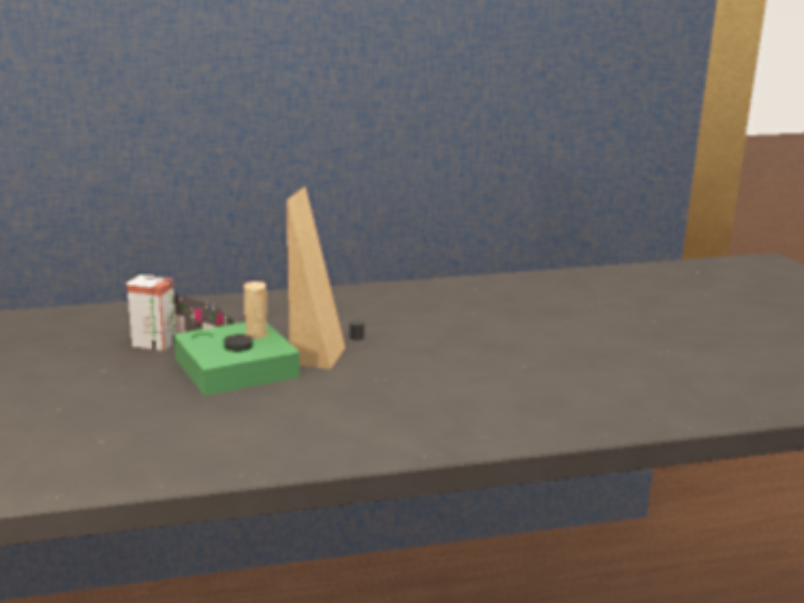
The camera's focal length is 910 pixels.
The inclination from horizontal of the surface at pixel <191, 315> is 90 degrees.
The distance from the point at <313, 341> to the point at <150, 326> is 20.0 cm.
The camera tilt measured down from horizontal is 20 degrees.
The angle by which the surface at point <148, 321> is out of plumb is 0 degrees.
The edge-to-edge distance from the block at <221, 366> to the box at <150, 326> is 2.9 cm.
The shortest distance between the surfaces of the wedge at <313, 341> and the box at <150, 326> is 15.5 cm.
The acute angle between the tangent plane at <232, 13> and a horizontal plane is 90 degrees.
